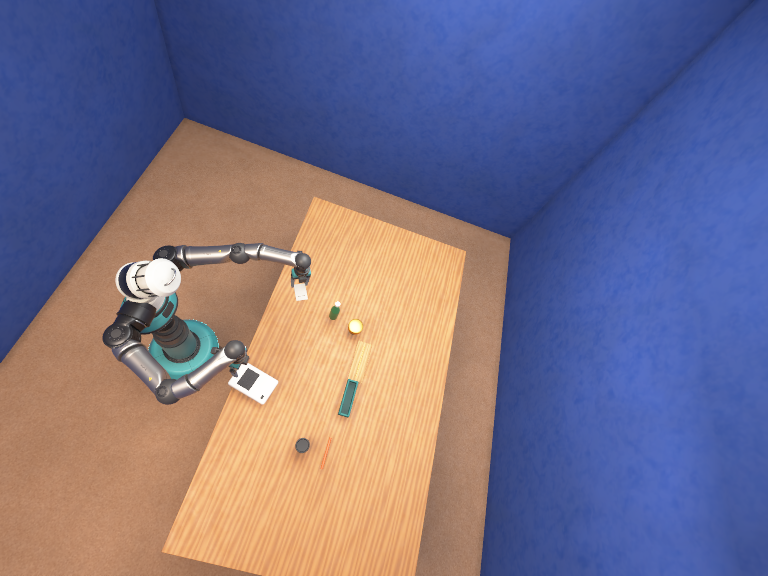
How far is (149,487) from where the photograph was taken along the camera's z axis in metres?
2.155

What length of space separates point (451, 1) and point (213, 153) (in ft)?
7.169

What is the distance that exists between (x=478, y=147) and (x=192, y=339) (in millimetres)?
2349

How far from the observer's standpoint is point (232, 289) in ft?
9.048

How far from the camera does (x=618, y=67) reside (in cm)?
217.3

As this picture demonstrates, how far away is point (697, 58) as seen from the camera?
2.031 m

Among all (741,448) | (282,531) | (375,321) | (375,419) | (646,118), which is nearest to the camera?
(741,448)

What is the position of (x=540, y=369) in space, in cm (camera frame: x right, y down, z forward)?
(102.9, 53.6, 248.4)

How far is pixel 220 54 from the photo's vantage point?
268.7cm

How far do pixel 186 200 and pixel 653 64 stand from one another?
3.226 metres

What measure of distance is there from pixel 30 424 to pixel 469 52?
131.83 inches

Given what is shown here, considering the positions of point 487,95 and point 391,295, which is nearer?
point 391,295

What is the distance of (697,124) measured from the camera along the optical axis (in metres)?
1.882

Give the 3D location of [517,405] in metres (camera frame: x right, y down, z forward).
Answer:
(0.921, 0.811, 2.606)

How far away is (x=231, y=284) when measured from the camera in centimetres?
277.2

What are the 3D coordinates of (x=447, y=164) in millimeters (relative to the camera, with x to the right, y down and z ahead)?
(515, -1001, 3062)

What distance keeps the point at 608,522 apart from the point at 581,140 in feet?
7.520

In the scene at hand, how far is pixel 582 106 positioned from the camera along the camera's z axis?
7.910 feet

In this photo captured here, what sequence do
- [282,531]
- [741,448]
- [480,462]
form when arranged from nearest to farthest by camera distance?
[741,448]
[282,531]
[480,462]

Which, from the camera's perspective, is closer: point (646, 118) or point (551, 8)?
point (551, 8)

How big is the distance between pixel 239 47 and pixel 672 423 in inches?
128.58

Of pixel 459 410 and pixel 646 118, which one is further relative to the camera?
pixel 459 410

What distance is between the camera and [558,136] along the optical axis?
262.7 centimetres
